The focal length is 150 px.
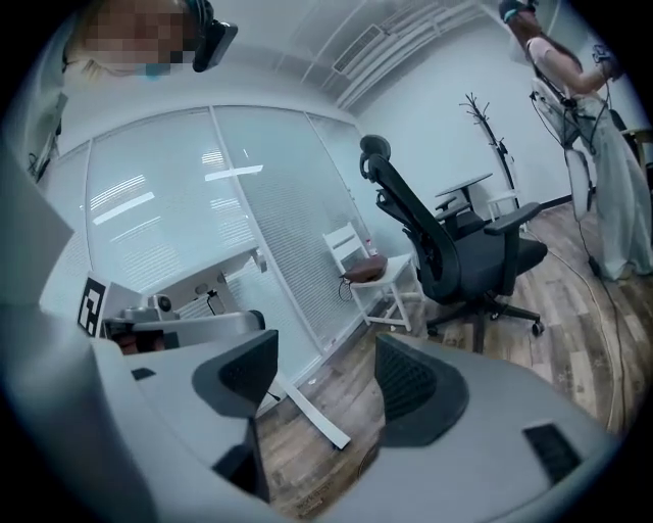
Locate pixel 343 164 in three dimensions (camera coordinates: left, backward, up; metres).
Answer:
(-0.239, -1.753, 1.135)

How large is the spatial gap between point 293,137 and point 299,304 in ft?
5.399

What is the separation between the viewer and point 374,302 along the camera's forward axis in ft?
5.097

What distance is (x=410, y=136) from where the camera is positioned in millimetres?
1909

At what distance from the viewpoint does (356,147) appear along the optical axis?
2105mm

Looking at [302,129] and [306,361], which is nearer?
[306,361]

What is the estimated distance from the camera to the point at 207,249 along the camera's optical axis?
790mm

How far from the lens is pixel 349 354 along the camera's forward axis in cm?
101.1

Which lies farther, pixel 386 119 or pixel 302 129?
pixel 386 119

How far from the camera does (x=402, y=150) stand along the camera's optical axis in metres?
2.102

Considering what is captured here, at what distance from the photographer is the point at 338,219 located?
4.844 ft

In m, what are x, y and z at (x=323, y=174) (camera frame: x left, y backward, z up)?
(0.004, -1.502, 0.855)

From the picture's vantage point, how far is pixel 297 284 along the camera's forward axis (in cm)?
110.4

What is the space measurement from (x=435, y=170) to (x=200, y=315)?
3.183 meters

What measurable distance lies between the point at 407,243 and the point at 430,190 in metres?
0.950

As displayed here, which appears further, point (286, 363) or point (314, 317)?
point (314, 317)

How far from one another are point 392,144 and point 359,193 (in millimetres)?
1403

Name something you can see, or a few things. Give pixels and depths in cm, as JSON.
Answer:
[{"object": "black office chair", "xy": [449, 245], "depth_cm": 45.5}, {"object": "white chair", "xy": [384, 276], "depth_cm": 100.2}]
